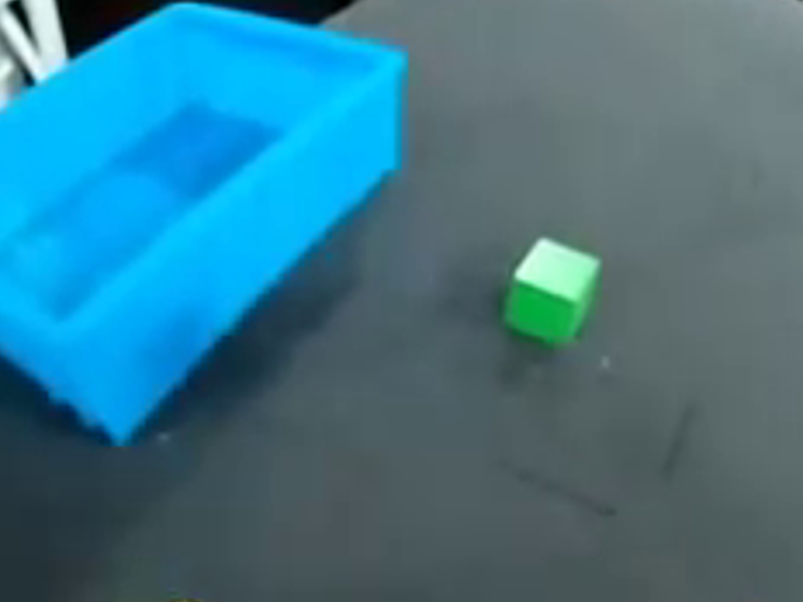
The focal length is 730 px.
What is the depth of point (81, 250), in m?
0.337
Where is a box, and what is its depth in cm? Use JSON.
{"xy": [247, 271], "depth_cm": 30.8}
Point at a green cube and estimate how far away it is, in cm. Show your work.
Position in the image: (548, 288)
Edges: (535, 339), (566, 247)
Size in pixels = √((566 − 535)² + (339 − 247)²) = 97 px
Real size ≈ 4.2 cm
Depth = focal length × real size ÷ size in pixels = 730 × 4.2 ÷ 97 = 31.6 cm
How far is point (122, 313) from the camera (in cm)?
24.1
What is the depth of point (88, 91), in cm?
34.9
